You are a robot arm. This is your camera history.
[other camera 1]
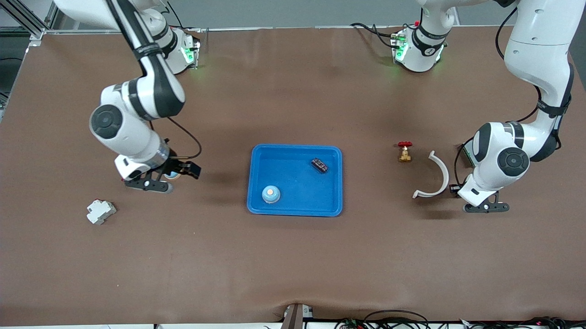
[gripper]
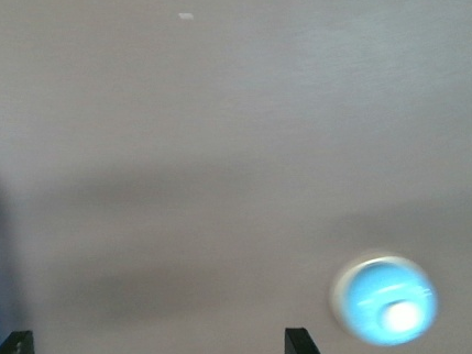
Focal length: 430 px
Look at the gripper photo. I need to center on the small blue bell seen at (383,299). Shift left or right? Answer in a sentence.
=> Relative to the end effector, the small blue bell seen at (383,299) falls on the right.
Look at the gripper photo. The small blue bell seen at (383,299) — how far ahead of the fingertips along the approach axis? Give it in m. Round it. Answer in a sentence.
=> In the gripper's forward direction, the gap from the tips to the small blue bell seen at (383,299) measures 0.12 m.
